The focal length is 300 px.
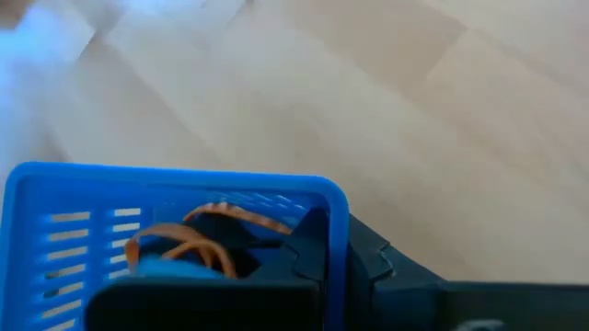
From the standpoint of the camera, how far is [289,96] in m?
0.180

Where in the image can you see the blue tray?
[185, 194]

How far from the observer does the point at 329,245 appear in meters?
0.075

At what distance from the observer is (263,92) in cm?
18.7

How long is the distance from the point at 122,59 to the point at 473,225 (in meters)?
0.272

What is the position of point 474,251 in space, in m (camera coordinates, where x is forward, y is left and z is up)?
(0.133, -0.080, -0.038)

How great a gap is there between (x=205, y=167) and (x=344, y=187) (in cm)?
9.2

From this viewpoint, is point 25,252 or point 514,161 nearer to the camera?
point 25,252

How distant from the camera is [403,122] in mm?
154

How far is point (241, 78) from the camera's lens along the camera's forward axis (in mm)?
195

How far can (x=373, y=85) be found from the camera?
0.163m

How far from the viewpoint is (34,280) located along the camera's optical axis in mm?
108

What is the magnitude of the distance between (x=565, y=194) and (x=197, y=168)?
0.195 metres

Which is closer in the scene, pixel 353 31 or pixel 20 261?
pixel 20 261

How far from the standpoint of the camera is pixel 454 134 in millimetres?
144

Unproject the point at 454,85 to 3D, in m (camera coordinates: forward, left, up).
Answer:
(0.148, -0.079, 0.041)

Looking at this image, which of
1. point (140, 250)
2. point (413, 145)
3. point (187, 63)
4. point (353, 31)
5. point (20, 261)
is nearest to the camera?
point (20, 261)

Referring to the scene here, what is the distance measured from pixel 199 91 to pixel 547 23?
0.647ft
